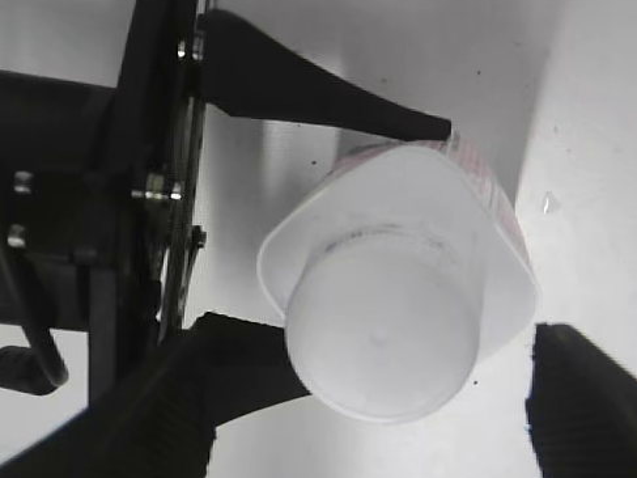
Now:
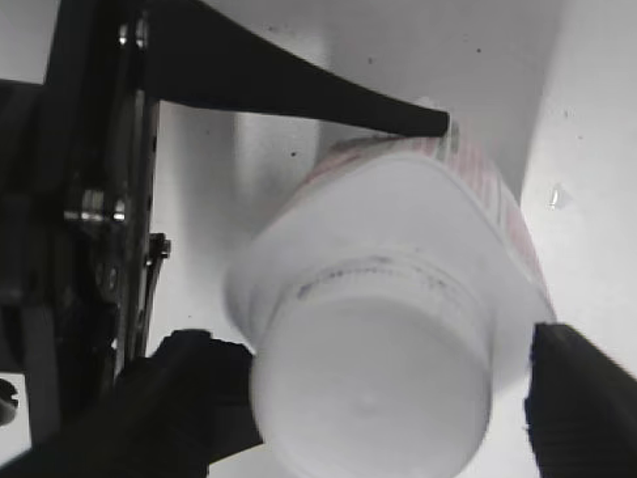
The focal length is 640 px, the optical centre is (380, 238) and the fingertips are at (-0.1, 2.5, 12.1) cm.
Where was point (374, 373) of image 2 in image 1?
[385, 311]
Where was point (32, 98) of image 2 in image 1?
[107, 98]
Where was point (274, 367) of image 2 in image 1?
[304, 308]
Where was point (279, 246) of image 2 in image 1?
[308, 218]
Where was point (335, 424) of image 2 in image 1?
[353, 354]
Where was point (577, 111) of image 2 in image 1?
[565, 127]
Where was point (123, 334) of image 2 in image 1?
[167, 306]
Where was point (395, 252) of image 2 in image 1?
[404, 221]
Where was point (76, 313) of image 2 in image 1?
[130, 284]
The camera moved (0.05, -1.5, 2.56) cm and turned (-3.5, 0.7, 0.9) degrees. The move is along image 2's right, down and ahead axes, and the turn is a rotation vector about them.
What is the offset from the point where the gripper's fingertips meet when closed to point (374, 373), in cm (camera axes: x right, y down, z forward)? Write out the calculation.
Same point in image 1: (385, 311)
Lens distortion: small
Without the rotation = (385, 311) rotated by (3.5, -0.7, -0.9) degrees = (378, 272)
Disparity in y = 272 - 373 = -101 px
Pixels from centre = 272 - 238 = 34 px
Depth = (focal length × move down - pixels from centre × move ahead) / disparity = (640 × (-1.5) - 34 × 2.56) / (-101) = (-960 - 87.04) / (-101) = -1047.04 / (-101) = 10.4 cm
Right of the camera = (x - centre x) × depth / focal length = (374 - 380) × 10.4 / 640 = -0.1 cm
Down from the camera = (y - centre y) × depth / focal length = (373 - 238) × 10.4 / 640 = 2.2 cm
From the fingertips = (right, down, depth) - fingertips = (-0.1, 2.2, 10.4) - (-0.1, 2.5, 12.1) = (0.0, -0.3, -1.7) cm
Between the fingers? maybe
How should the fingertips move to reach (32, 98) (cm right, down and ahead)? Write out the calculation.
Same point in image 1: (107, 98)
Lens distortion: small
Without the rotation = (107, 98) rotated by (3.5, -0.7, -0.9) degrees = (91, 60)
Disparity in x = 91 - 32 = 59 px
Pixels from centre = 91 - 380 = -289 px
Depth = (focal length × move right - pixels from centre × move ahead) / disparity = (640 × 0.05 - (-289) × 2.56) / 59 = (32 - (-739.84)) / 59 = 771.84 / 59 = 13.1 cm
Right of the camera = (x - centre x) × depth / focal length = (32 - 380) × 13.1 / 640 = -7.1 cm
Down from the camera = (y - centre y) × depth / focal length = (98 - 238) × 13.1 / 640 = -2.9 cm
From the fingertips = (right, down, depth) - fingertips = (-7.1, -2.9, 13.1) - (-0.1, 2.5, 12.1) = (-7.0, -5.4, 1.0) cm
Between the fingers? no
